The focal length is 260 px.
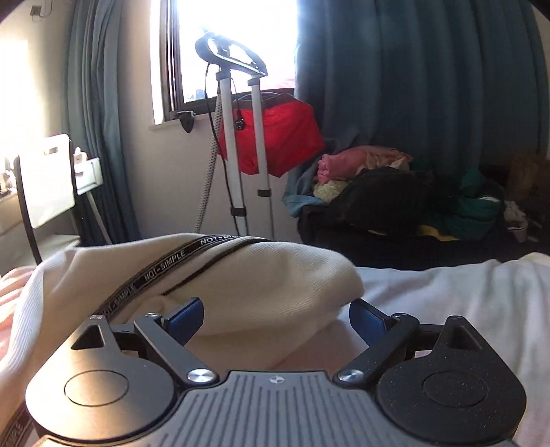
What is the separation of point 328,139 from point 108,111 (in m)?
1.254

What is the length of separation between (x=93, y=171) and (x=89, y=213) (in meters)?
0.239

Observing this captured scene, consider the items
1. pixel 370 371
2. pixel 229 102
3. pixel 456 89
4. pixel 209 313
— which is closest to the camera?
pixel 370 371

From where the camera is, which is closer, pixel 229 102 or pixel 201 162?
pixel 229 102

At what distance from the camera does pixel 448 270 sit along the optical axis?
0.802 feet

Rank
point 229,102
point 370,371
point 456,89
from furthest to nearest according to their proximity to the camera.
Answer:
point 456,89 > point 229,102 > point 370,371

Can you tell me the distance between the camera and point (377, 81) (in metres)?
0.891

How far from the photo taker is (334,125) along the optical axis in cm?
100.0

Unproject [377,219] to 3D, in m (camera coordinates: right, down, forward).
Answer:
(0.268, -0.053, 0.649)

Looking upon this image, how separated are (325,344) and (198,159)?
1.268 m

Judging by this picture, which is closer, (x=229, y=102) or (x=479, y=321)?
(x=479, y=321)

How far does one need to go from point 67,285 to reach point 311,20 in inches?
49.19

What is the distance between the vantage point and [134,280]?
0.492 feet

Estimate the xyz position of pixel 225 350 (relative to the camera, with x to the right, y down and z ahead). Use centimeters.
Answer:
(-3.4, 7.4, 15.7)

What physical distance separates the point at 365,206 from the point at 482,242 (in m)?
0.402

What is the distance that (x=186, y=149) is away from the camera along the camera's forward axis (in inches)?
48.84

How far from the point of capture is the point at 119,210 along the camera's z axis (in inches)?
55.18

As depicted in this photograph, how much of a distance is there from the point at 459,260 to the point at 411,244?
162 mm

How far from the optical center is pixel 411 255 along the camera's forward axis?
633 millimetres

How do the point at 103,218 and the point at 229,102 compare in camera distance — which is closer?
the point at 229,102

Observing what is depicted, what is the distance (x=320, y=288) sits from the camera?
0.144 m

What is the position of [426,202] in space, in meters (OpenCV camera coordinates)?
(0.402, -0.099, 0.602)

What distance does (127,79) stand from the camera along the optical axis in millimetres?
1106
